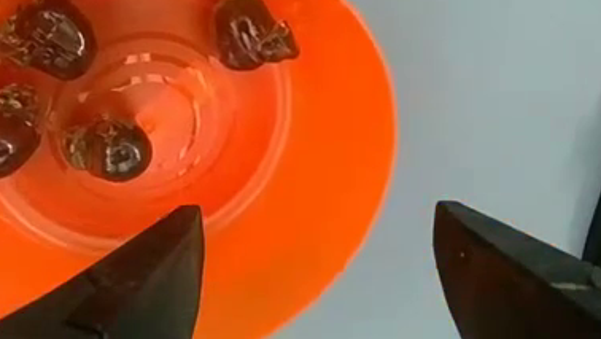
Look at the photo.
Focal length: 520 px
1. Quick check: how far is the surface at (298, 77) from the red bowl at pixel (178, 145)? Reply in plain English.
Close to 0.042 m.
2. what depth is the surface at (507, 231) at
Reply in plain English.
It's about 0.093 m away.
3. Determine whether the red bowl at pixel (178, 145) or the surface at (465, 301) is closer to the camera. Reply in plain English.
The surface at (465, 301) is closest.
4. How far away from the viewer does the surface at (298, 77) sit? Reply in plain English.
I'd say 0.156 m.
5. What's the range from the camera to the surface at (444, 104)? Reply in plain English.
I'd say 0.201 m.
